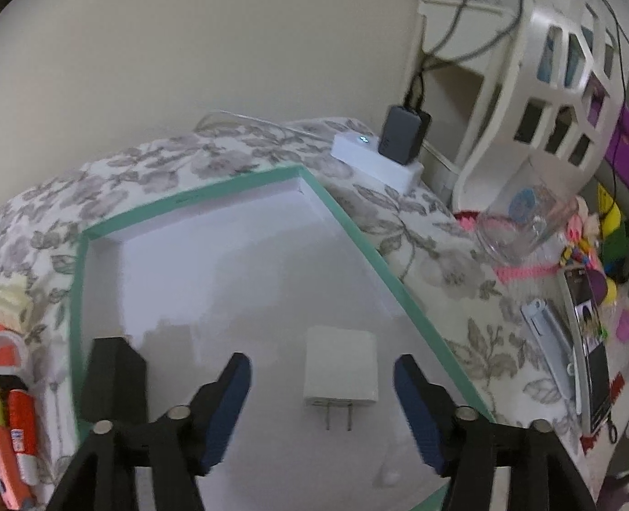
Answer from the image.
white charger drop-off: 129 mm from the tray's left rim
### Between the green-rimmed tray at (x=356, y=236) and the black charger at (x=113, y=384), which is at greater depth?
green-rimmed tray

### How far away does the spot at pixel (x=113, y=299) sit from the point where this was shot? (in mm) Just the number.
185

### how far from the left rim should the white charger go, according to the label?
129 mm

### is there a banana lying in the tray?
no, there's no banana in the tray.

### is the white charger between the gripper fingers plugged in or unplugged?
unplugged

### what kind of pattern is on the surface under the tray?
grey flowers and leaves on white

